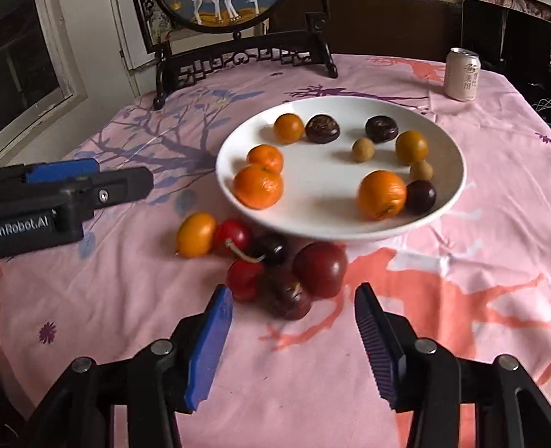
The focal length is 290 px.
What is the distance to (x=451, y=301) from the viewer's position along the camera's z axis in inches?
7.18

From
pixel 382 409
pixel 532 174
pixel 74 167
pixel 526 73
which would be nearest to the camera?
pixel 382 409

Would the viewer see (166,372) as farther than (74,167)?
No

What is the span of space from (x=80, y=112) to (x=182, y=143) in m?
1.126

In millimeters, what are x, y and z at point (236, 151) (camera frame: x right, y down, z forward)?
(-44, -81, 321)

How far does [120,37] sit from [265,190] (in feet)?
5.000

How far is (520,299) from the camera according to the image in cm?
16.4

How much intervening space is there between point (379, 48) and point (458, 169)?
1.051m

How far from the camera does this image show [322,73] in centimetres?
55.7

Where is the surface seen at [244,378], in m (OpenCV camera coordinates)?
(-0.022, 0.102, 0.175)

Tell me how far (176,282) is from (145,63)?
1.596 m

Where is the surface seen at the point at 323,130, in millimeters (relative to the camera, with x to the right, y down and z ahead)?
(55, -109, 326)

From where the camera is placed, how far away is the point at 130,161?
1.340 ft

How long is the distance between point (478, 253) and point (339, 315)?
132 millimetres

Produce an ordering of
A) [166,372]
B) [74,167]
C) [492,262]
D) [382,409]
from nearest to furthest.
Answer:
1. [166,372]
2. [382,409]
3. [74,167]
4. [492,262]

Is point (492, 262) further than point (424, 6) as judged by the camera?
No

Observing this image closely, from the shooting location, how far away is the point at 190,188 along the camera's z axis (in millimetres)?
328

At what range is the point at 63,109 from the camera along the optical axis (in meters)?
1.042

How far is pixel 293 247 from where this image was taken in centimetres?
24.5

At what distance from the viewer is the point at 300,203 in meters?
0.274

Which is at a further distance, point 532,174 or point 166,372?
point 532,174

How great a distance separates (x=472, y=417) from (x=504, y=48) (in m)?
1.285

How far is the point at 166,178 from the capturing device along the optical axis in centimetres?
35.0
